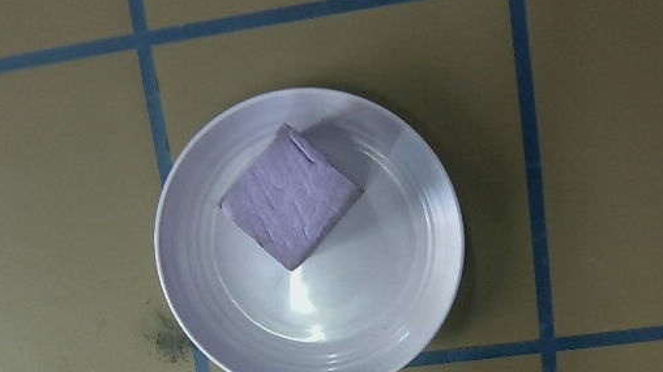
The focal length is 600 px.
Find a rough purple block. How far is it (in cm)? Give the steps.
Location: (292, 196)
Edges: (254, 239), (324, 157)
Size in pixels = √((324 - 254)² + (239 - 157)²) = 108 px
Physical size ≈ 6.3 cm
Depth = focal length · physical size / size in pixels = 600 · 6.3 / 108 = 35.0 cm
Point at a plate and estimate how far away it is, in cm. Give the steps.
Location: (328, 326)
Edges: (155, 242), (462, 242)
Size in pixels = 462 - 155 = 307 px
Physical size ≈ 19.7 cm
Depth = focal length · physical size / size in pixels = 600 · 19.7 / 307 = 38.5 cm
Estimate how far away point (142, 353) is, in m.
0.432
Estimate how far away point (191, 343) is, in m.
0.428
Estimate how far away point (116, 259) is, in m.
0.422
